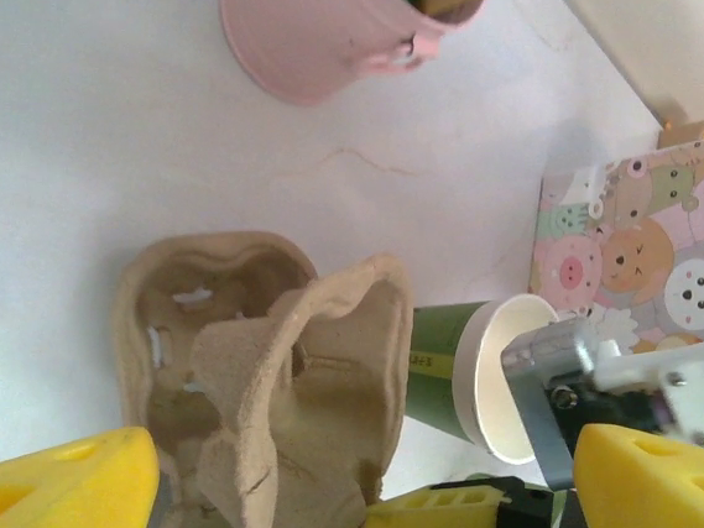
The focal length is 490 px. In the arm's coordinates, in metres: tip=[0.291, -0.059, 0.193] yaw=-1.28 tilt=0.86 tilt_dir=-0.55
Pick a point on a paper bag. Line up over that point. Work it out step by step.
Paper bag: pixel (641, 246)
Where the gripper would land: (272, 420)
Error right in the picture ≈ 0.351 m
Error up in the picture ≈ 0.074 m
Picture right, in the arm's axes = (cos(yaw), sin(yaw)) = (cos(-1.28), sin(-1.28)) = (0.287, -0.958)
Picture up, in the arm's axes = (-sin(yaw), cos(yaw)) = (0.958, 0.287)
Move = error right × picture right + error up × picture up = 0.351 × (0.287, -0.958) + 0.074 × (0.958, 0.287) = (0.172, -0.315) m
New position = tip + move = (0.291, -0.059) + (0.172, -0.315) = (0.463, -0.374) m
Distance to move = √(0.172² + (-0.315)²) = 0.359 m
Already lined up (within 0.02 m)? 0.359 ≥ 0.02, so no
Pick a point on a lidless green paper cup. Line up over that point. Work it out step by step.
Lidless green paper cup: pixel (449, 370)
Where the gripper would land: (272, 420)
Error right in the picture ≈ 0.129 m
Error up in the picture ≈ -0.004 m
Picture right, in the arm's axes = (cos(yaw), sin(yaw)) = (cos(-1.28), sin(-1.28)) = (0.287, -0.958)
Picture up, in the arm's axes = (-sin(yaw), cos(yaw)) = (0.958, 0.287)
Move = error right × picture right + error up × picture up = 0.129 × (0.287, -0.958) + (-0.004) × (0.958, 0.287) = (0.033, -0.125) m
New position = tip + move = (0.291, -0.059) + (0.033, -0.125) = (0.324, -0.184) m
Distance to move = √(0.033² + (-0.125)²) = 0.129 m
Already lined up (within 0.02 m)? 0.129 ≥ 0.02, so no
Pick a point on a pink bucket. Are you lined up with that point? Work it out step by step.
Pink bucket: pixel (319, 30)
Where the gripper would land: (272, 420)
Error right in the picture ≈ 0.067 m
Error up in the picture ≈ 0.161 m
Picture right, in the arm's axes = (cos(yaw), sin(yaw)) = (cos(-1.28), sin(-1.28)) = (0.287, -0.958)
Picture up, in the arm's axes = (-sin(yaw), cos(yaw)) = (0.958, 0.287)
Move = error right × picture right + error up × picture up = 0.067 × (0.287, -0.958) + 0.161 × (0.958, 0.287) = (0.173, -0.018) m
New position = tip + move = (0.291, -0.059) + (0.173, -0.018) = (0.464, -0.077) m
Distance to move = √(0.173² + (-0.018)²) = 0.174 m
Lined up (within 0.02 m)? 0.174 ≥ 0.02, so no
